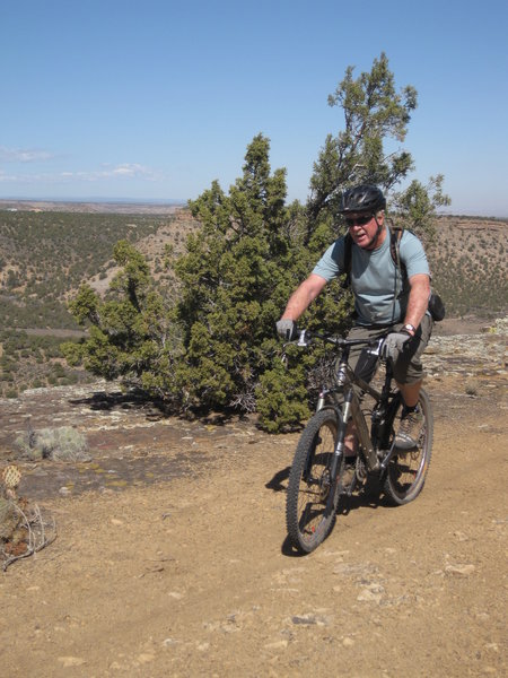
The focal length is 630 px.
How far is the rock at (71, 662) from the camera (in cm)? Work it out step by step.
Edge pixels: (58, 661), (84, 660)
Physical size ≈ 12.6 cm
Size in the image = sqrt((84 - 58)^2 + (661 - 660)^2) = 26 px
Distance from the camera = focal length * physical size / size in the image = 630 * 12.6 / 26 = 305.3 cm
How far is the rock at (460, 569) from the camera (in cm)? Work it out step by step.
Edge pixels: (444, 569), (475, 570)
Physical size ≈ 17.5 cm
Size in the image = sqrt((475 - 444)^2 + (570 - 569)^2) = 31 px
Distance from the camera = focal length * physical size / size in the image = 630 * 17.5 / 31 = 355.6 cm
